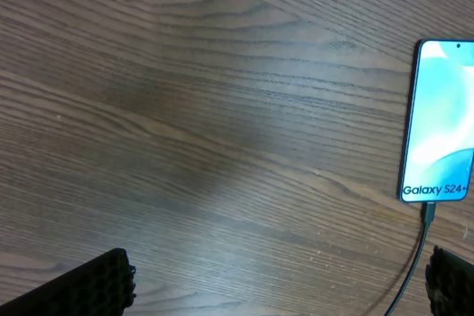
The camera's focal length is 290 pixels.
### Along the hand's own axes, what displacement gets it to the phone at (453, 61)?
Right by 0.168 m, up by 0.038 m, forward by 0.212 m.

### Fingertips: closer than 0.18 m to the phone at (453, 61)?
No.

